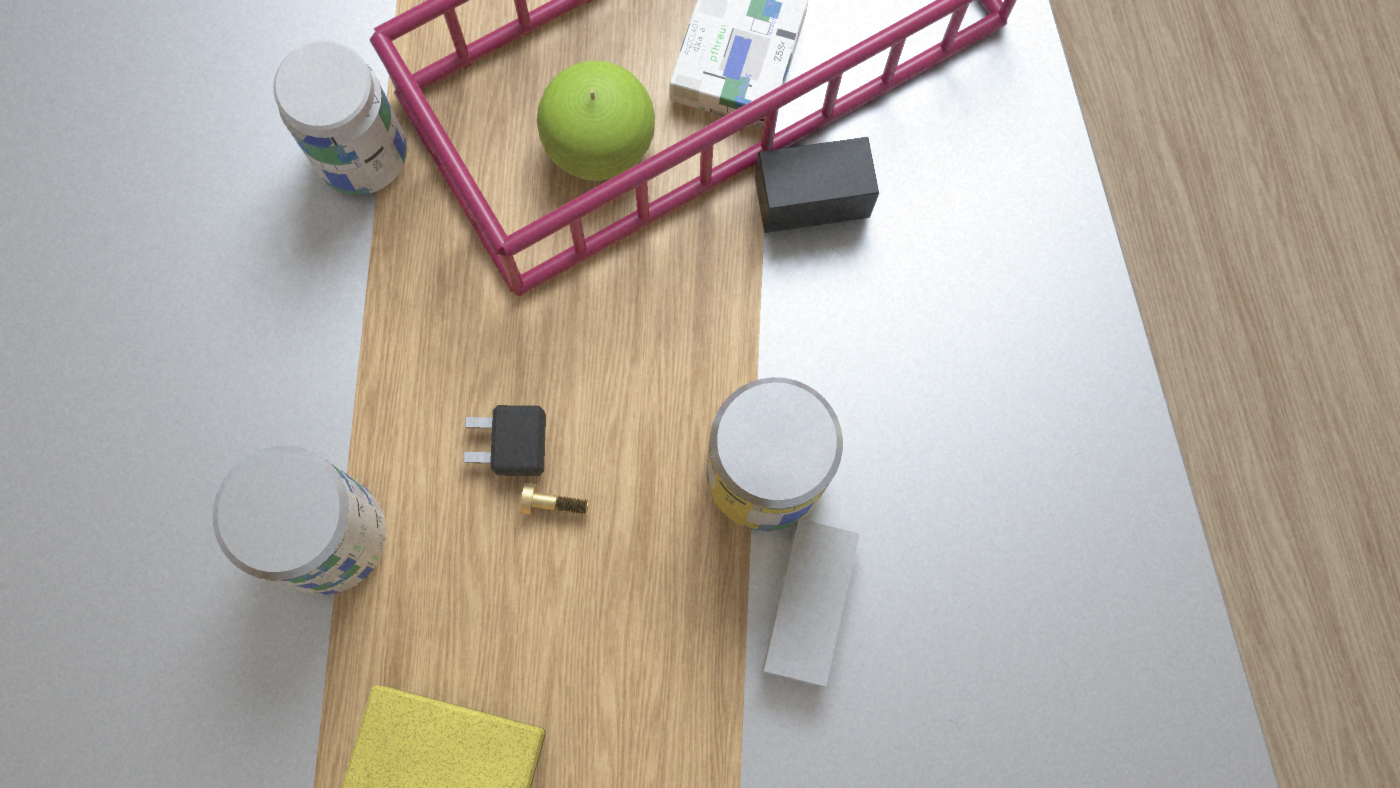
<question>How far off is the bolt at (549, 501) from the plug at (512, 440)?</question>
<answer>approx. 1.7 inches</answer>
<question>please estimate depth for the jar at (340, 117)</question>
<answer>approx. 32.4 inches</answer>
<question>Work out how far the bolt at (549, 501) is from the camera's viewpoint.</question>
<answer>approx. 34.3 inches</answer>
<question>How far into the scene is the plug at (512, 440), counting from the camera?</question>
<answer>approx. 34.3 inches</answer>
